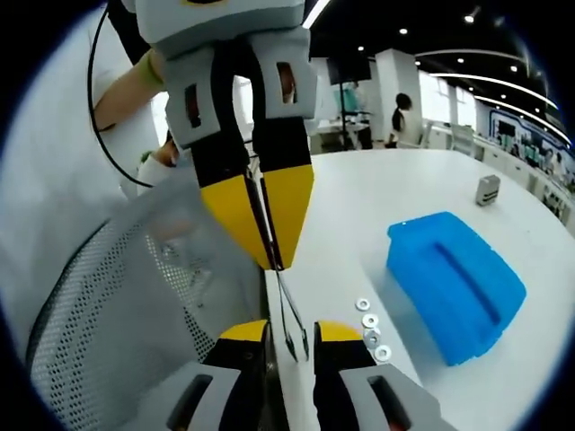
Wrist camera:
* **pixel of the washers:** (370,331)
